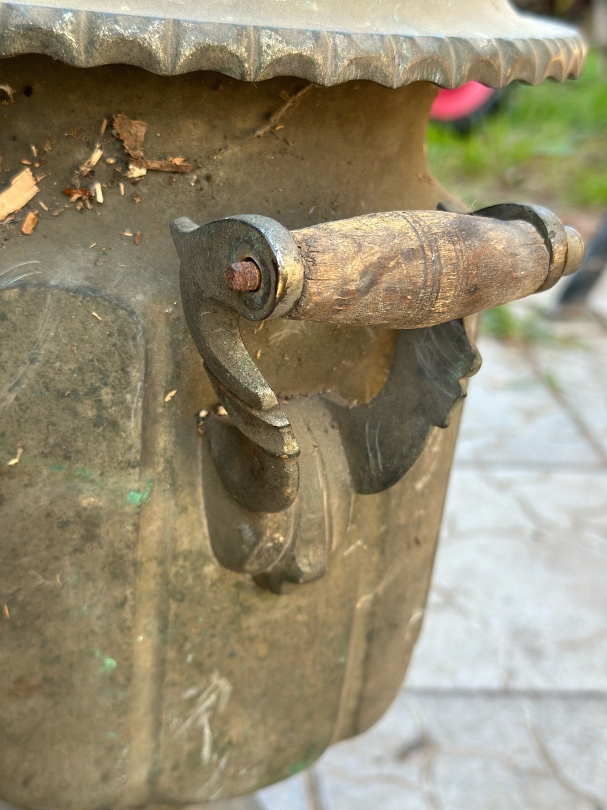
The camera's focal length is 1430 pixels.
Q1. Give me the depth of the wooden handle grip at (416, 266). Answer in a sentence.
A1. I'd say 0.443 m.

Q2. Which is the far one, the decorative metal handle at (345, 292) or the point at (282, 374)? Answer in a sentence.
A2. I'd go with the point at (282, 374).

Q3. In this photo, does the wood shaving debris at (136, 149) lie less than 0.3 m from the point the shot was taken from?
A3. nope

